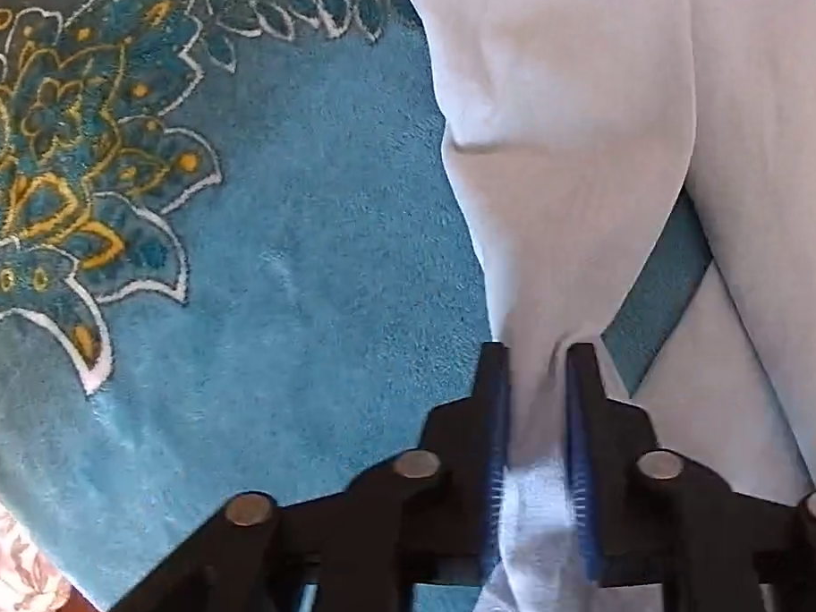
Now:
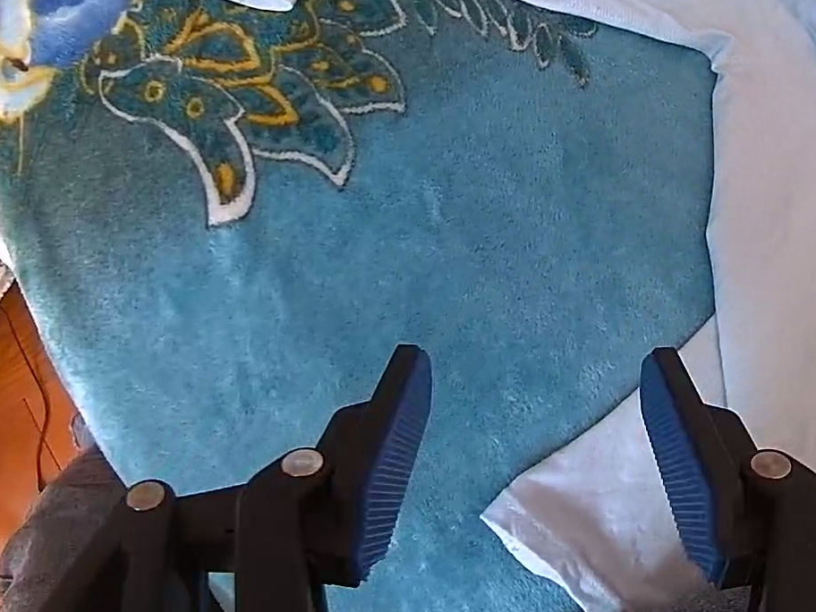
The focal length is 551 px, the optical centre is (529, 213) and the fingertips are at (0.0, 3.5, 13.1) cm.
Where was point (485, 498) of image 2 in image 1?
[471, 599]
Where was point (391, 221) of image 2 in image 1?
[245, 317]
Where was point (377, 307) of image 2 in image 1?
[263, 424]
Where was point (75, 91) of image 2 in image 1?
out of view
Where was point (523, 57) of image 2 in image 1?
[346, 41]
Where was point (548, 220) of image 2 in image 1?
[433, 231]
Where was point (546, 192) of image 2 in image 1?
[419, 197]
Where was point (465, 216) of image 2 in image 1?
[327, 274]
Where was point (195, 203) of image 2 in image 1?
[70, 378]
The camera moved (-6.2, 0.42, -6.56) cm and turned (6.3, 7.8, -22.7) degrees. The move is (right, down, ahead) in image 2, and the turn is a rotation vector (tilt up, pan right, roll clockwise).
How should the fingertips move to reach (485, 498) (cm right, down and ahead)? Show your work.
In image 1: (471, 599)
Lens distortion: too large to triangulate
Depth by eye ≈ 17.9 cm
Right of the camera ≈ -1.6 cm
Down from the camera ≈ 10.2 cm
Offset = (right, down, depth) − fingertips = (-1.6, 10.2, 17.9) − (0.0, 3.5, 13.1) = (-1.6, 6.7, 4.8) cm
Is that point where the fingertips would close? no
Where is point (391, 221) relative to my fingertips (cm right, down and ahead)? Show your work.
In image 1: (245, 317)
Lens distortion: too large to triangulate
Depth by eye ≈ 19.8 cm
Right of the camera = (x − centre x) × depth / focal length = (391 − 529) × 19.8 / 551 = -5.0 cm
Down from the camera = (y − centre y) × depth / focal length = (221 − 213) × 19.8 / 551 = 0.3 cm
Offset = (right, down, depth) − fingertips = (-5.0, 0.3, 19.8) − (0.0, 3.5, 13.1) = (-5.0, -3.2, 6.7) cm
Is that point where the fingertips would close? no
